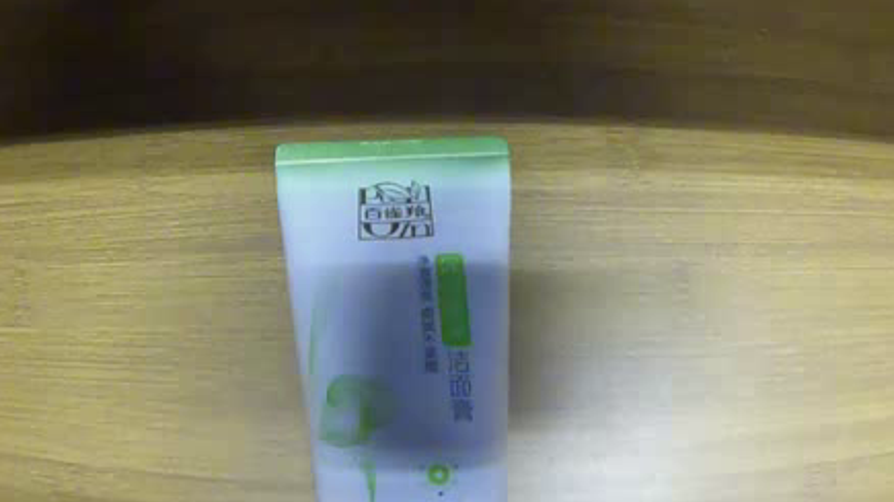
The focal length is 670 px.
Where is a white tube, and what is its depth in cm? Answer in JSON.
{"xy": [395, 204], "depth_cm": 10.2}
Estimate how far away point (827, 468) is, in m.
0.156
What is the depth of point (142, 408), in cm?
15.9
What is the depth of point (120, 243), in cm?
16.4
